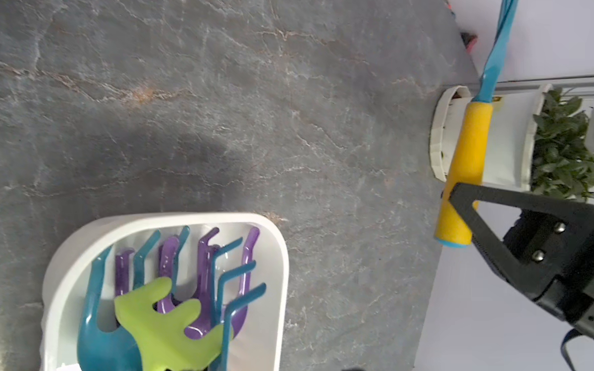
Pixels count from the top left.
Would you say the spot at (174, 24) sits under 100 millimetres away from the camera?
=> nope
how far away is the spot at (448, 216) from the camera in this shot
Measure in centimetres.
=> About 26.2 centimetres from the camera.
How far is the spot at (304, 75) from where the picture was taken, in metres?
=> That's 0.348 metres.
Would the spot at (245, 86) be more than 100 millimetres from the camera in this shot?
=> yep
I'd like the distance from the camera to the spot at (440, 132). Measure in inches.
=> I'd estimate 23.7 inches.
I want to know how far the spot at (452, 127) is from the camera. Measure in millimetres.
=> 602 millimetres or so.
